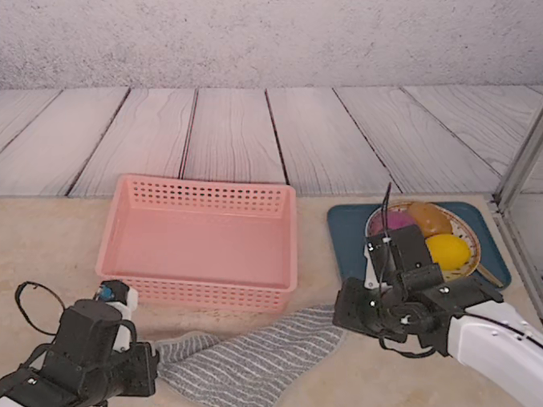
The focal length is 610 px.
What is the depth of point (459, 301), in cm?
61.5
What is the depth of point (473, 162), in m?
1.21
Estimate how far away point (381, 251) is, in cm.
70.3
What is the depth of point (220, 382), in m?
0.85
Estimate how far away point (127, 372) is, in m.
0.75
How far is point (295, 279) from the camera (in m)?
1.00
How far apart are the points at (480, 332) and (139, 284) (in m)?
0.57
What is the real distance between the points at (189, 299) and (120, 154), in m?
0.34
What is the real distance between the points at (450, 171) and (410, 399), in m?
0.52
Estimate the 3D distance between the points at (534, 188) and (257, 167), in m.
0.55
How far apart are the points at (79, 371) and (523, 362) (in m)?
0.43
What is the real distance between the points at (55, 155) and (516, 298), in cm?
89.8
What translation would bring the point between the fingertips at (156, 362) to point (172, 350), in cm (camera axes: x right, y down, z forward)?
2.2, -1.5, 1.3
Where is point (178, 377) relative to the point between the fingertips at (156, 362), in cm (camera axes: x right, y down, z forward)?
3.1, 1.8, -1.7
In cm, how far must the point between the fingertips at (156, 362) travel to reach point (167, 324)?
19.0
